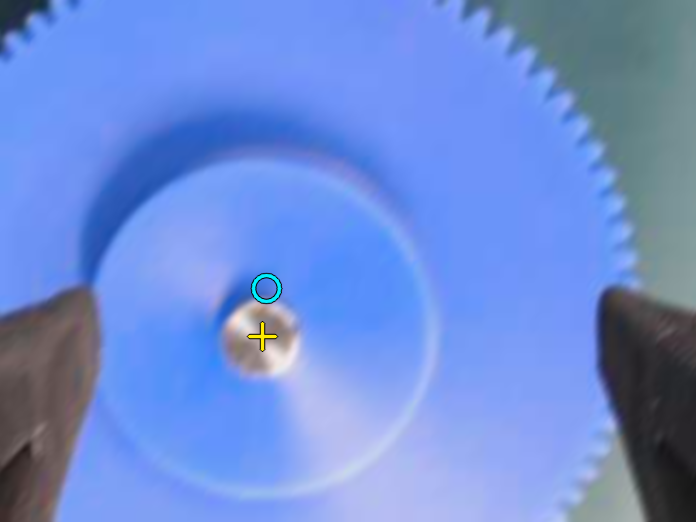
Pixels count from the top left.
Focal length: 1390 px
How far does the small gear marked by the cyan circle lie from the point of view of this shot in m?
0.191 m

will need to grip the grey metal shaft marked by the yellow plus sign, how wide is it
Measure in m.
0.010 m

